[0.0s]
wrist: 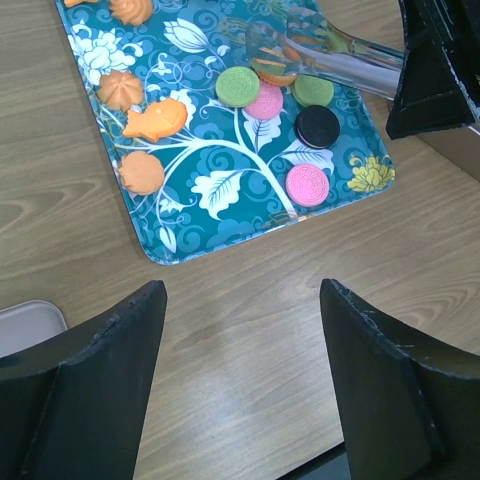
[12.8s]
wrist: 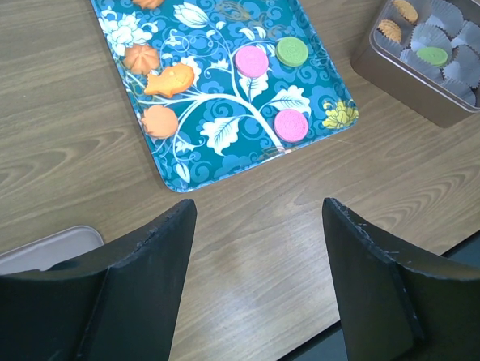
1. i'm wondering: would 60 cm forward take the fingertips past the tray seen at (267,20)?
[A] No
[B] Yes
[B]
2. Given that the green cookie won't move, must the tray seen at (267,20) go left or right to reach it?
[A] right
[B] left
[A]
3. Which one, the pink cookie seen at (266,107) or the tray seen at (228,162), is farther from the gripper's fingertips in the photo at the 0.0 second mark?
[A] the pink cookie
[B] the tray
[A]
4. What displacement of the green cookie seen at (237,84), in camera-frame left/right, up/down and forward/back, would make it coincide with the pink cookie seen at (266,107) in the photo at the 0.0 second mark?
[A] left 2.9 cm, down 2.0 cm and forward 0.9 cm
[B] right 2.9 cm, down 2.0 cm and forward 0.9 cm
[B]
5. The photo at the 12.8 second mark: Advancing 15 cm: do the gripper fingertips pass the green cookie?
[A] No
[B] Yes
[A]
